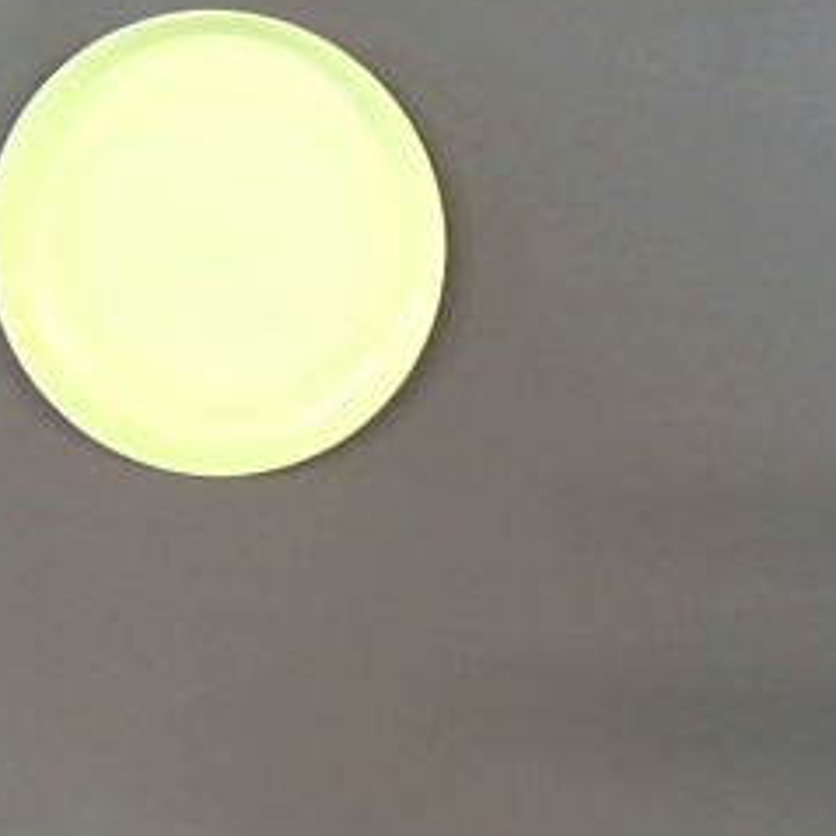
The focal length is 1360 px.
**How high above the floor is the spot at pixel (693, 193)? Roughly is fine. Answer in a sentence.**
It's 0 in up.

